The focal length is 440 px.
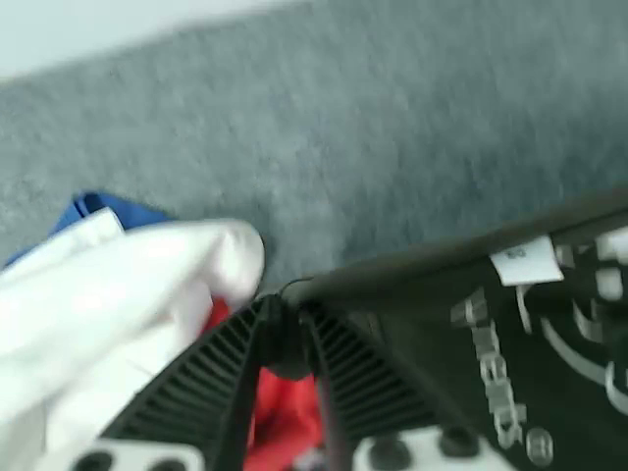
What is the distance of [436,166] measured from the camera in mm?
270

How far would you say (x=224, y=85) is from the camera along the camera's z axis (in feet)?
1.010

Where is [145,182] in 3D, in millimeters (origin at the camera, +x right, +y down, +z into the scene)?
(-113, -37, 301)

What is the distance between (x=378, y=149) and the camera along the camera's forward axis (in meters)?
0.279

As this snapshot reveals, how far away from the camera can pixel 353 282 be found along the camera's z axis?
14.1cm

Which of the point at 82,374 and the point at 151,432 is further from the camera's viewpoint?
the point at 82,374

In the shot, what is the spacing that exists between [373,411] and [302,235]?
19.2 centimetres

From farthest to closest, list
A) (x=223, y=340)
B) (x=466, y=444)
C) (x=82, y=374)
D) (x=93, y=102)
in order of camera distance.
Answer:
(x=93, y=102)
(x=82, y=374)
(x=223, y=340)
(x=466, y=444)

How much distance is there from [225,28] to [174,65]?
0.147 ft

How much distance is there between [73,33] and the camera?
324 millimetres

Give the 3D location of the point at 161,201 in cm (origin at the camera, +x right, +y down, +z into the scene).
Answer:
(-10.0, -2.3, 29.5)

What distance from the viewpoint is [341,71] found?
0.970ft

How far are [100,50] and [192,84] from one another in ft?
0.278

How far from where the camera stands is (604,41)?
10.68 inches

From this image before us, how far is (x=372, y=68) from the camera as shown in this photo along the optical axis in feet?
0.959

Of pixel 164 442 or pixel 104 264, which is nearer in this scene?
pixel 164 442

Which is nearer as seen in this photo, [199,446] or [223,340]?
[199,446]

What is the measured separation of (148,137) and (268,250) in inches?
4.74

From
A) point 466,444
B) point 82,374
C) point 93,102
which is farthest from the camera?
point 93,102

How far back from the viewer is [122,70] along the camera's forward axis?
326 millimetres

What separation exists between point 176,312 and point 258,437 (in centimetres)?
7.6

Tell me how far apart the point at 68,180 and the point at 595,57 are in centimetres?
35.3

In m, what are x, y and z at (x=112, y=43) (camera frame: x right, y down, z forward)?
(-0.149, -0.144, 0.333)
